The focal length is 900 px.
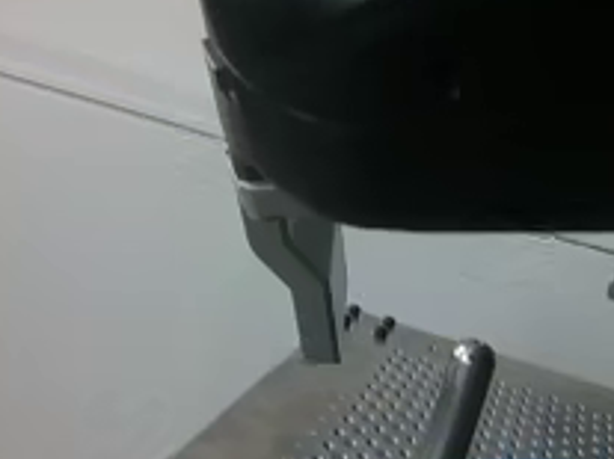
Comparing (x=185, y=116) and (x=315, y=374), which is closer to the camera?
(x=315, y=374)

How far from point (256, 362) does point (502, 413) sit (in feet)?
2.426

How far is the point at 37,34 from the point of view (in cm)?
148.5

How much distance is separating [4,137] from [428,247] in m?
0.620

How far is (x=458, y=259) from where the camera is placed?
3.848 ft

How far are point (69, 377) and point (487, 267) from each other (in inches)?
25.61

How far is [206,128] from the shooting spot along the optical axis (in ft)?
4.113

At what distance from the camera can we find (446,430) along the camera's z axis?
0.717ft

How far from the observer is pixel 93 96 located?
1297 millimetres

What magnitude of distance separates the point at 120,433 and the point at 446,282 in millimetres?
554

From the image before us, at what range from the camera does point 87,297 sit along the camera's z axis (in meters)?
1.356

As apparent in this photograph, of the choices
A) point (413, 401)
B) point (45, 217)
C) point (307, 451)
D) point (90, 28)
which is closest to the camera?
point (307, 451)

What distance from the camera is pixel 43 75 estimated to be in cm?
132.3

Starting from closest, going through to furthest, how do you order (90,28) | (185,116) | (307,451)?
(307,451), (185,116), (90,28)

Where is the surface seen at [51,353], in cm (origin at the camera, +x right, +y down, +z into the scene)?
(-37.3, 18.6, 139.2)

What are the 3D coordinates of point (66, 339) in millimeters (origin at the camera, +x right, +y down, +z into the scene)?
(-349, 163, 1380)

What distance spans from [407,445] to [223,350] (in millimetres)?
818

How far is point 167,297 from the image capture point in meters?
1.316

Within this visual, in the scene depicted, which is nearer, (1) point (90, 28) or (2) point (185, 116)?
(2) point (185, 116)

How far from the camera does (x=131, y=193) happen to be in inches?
51.36

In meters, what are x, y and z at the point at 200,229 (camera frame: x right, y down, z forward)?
(-0.145, 0.001, 1.280)

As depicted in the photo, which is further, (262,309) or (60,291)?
(60,291)

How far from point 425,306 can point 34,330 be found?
591 mm
